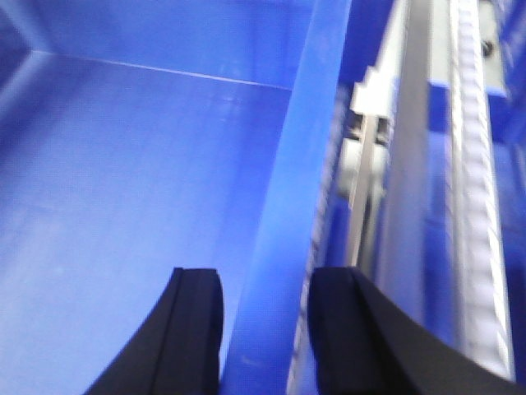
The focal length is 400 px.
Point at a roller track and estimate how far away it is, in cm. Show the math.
Pixel: (473, 164)
Opposite edges: (449, 193), (495, 188)
Span in the image = sqrt((495 - 449)^2 + (193 - 188)^2) = 46 px
Physical span: about 4.7 cm
Depth = focal length * physical span / span in the image = 400 * 4.7 / 46 = 40.9 cm
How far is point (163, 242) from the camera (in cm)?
29.1
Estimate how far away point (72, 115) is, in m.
0.36
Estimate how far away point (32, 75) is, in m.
0.38
